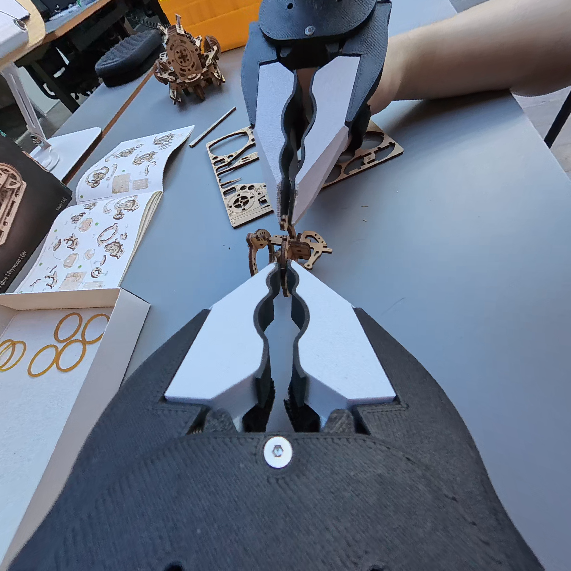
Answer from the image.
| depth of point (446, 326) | 14.8 centimeters |
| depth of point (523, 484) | 10.9 centimeters |
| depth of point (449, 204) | 19.1 centimeters |
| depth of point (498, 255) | 16.2 centimeters |
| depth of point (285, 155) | 15.5 centimeters |
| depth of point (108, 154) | 38.0 centimeters |
